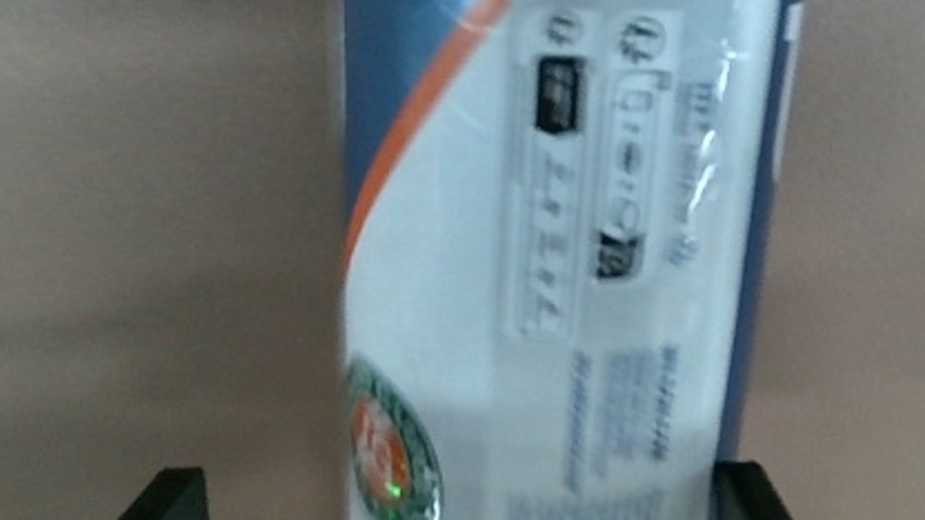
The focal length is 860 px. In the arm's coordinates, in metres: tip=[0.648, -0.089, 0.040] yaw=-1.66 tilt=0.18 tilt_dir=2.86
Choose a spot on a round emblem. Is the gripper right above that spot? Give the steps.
Round emblem: pixel (392, 450)
Going straight down, the gripper lands at: (462, 478)
Error right in the image: about -0.009 m
Error up in the image: about 0.019 m
Image right, in the arm's axes = (cos(yaw), sin(yaw)) = (cos(-1.66), sin(-1.66)) = (-0.089, -0.996)
Image up, in the arm's axes = (-sin(yaw), cos(yaw)) = (0.996, -0.089)
Move = error right * image right + error up * image up = -0.009 * (-0.089, -0.996) + 0.019 * (0.996, -0.089) = (0.020, 0.007) m
Target = tip + move = (0.648, -0.089) + (0.020, 0.007) = (0.668, -0.082) m
Length of the move = sqrt(0.020^2 + 0.007^2) = 0.021 m
Lined up (within 0.02 m)? 0.021 >= 0.02, so no
